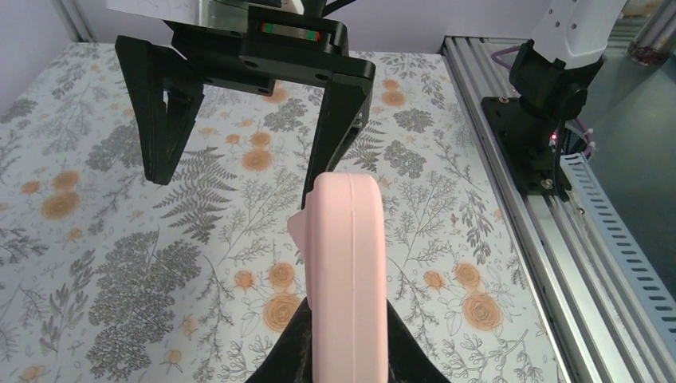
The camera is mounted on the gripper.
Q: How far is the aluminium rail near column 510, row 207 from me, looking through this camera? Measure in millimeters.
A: 443 millimeters
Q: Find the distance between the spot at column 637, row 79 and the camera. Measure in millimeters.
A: 638 millimeters
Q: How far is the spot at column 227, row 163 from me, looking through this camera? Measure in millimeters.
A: 465 millimeters
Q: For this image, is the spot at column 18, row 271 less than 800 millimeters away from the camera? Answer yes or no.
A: yes
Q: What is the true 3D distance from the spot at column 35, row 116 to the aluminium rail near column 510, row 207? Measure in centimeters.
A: 68.7 centimeters
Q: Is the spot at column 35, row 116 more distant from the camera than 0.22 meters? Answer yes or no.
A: yes
